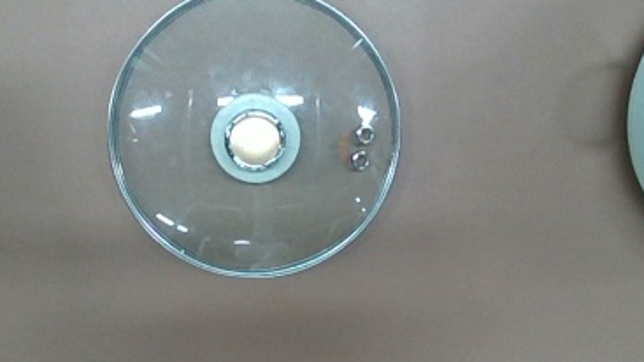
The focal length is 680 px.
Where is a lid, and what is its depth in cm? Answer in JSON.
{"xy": [253, 125], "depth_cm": 50.5}
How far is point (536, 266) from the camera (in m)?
0.581
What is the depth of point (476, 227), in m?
0.575
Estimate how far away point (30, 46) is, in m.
0.549
